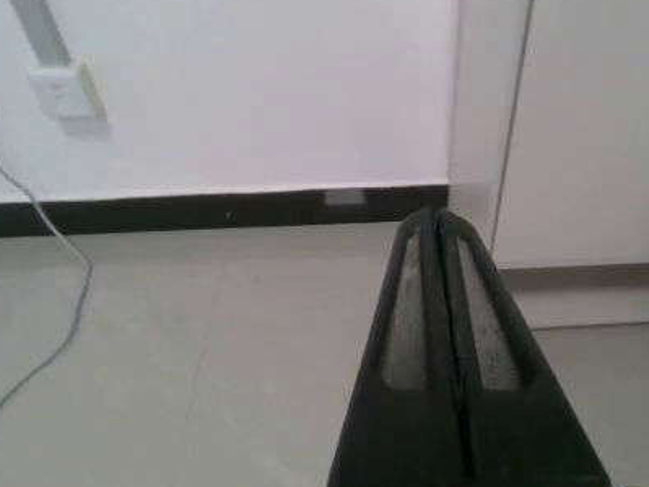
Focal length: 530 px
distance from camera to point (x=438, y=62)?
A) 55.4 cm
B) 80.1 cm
B)
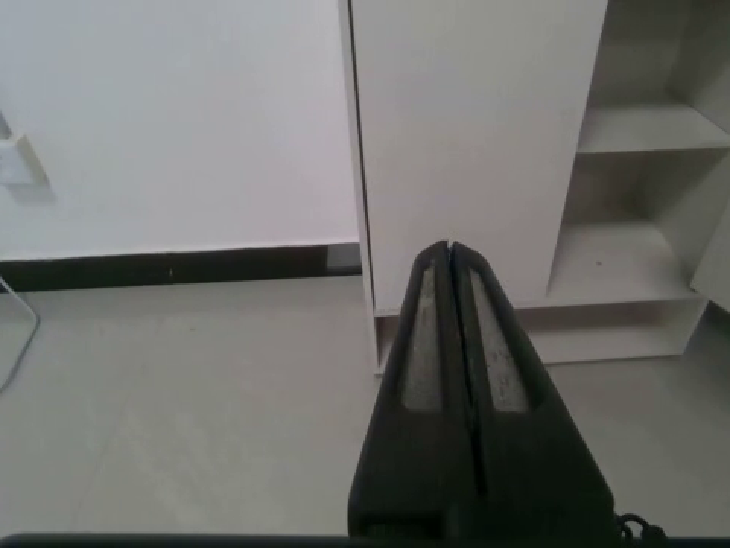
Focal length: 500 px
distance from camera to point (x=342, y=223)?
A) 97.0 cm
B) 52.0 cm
A)
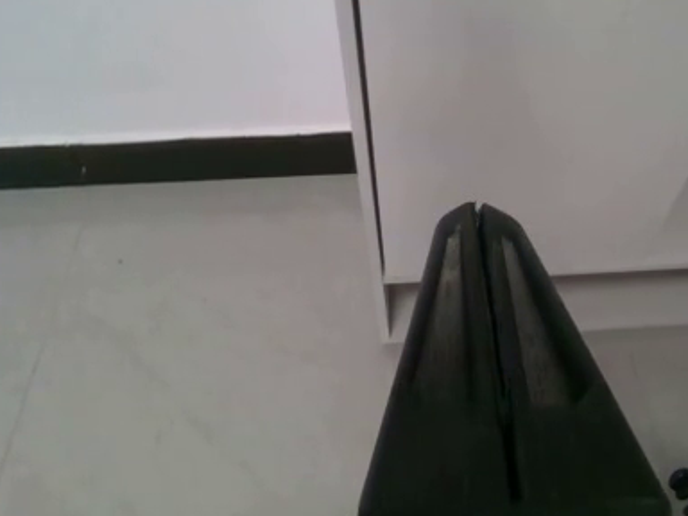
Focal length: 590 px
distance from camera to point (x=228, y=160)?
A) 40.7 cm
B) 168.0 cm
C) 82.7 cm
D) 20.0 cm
C)
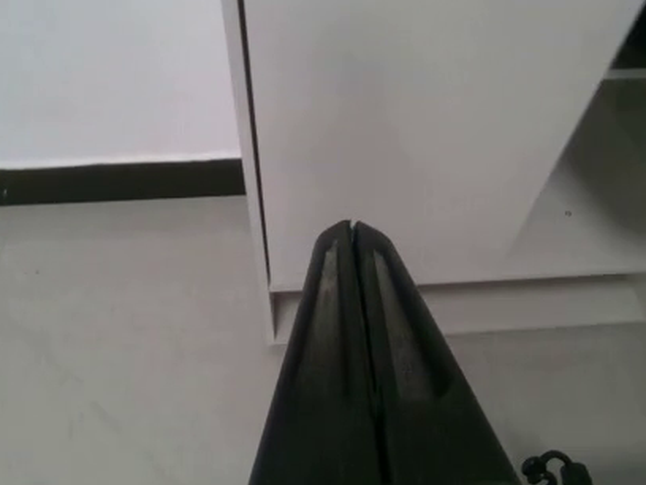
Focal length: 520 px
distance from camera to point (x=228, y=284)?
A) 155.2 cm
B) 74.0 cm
B)
